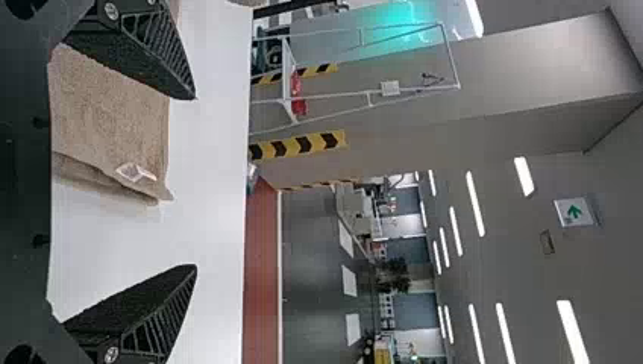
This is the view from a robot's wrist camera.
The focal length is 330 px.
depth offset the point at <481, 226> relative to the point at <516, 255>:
150 cm.
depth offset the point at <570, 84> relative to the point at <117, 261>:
182 cm.
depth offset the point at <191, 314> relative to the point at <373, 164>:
-238 cm.
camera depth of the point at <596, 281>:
279 cm.
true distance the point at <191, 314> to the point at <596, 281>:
352 cm.
